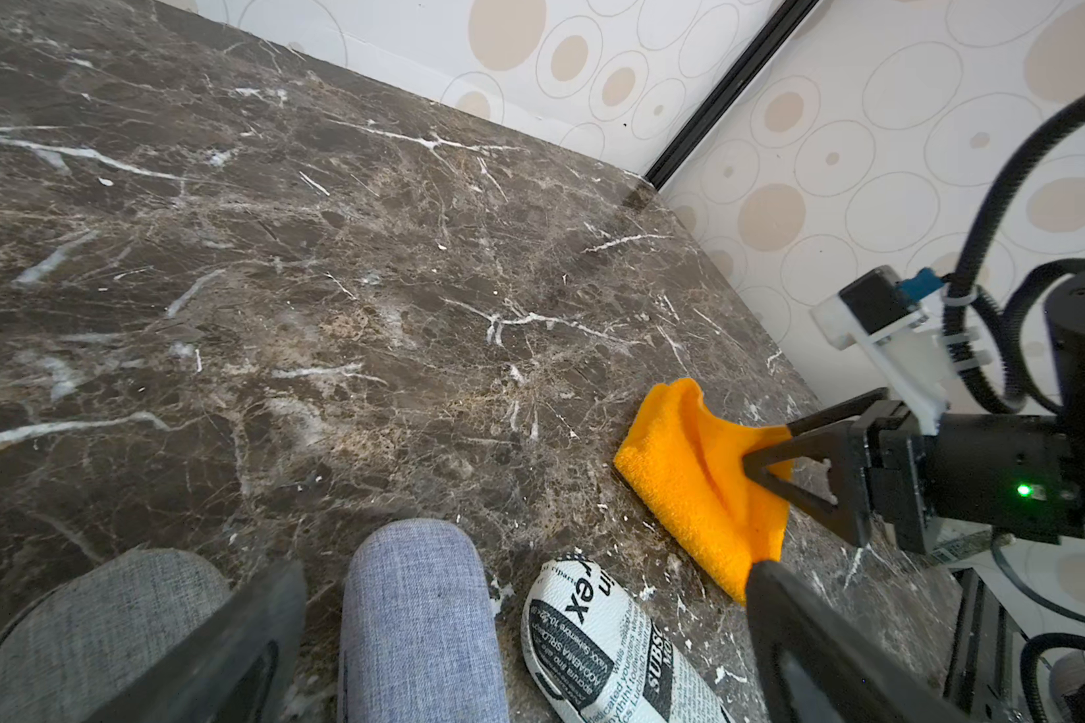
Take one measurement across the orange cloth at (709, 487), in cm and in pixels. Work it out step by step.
Actual size ≈ 12.4 cm
Endpoints: (623, 444), (785, 526)
Size in the image = √((785 - 623)² + (526 - 444)²) = 182 px
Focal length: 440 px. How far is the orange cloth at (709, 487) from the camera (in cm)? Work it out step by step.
Distance from the camera = focal length × actual size / size in the image = 440 × 12.4 / 182 = 30.0 cm
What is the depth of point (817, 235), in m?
0.692
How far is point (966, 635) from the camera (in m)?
0.457
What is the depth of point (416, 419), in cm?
26.1
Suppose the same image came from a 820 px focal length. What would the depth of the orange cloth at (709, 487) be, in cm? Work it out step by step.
Distance from the camera = focal length × actual size / size in the image = 820 × 12.4 / 182 = 55.9 cm
